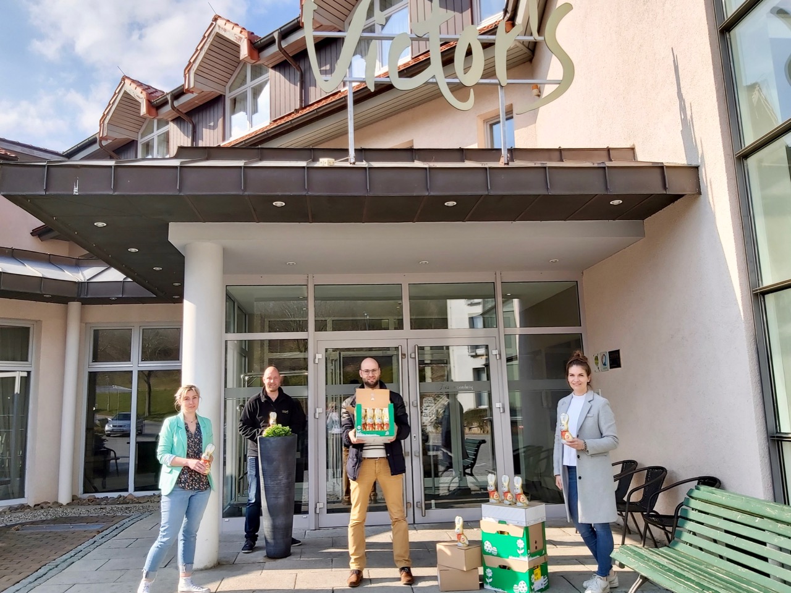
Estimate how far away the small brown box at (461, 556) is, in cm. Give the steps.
Edges: (436, 553), (481, 559)
Physical size ≈ 34.7 cm
Size in pixels = √((481 − 436)² + (559 − 553)²) = 45 px
Focal length ≈ 620 px
Depth = focal length × physical size / size in pixels = 620 × 34.7 / 45 = 478.1 cm
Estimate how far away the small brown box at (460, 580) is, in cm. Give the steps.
Edges: (437, 578), (479, 577)
Physical size ≈ 31.7 cm
Size in pixels = √((479 − 437)² + (578 − 577)²) = 42 px
Depth = focal length × physical size / size in pixels = 620 × 31.7 / 42 = 468.0 cm
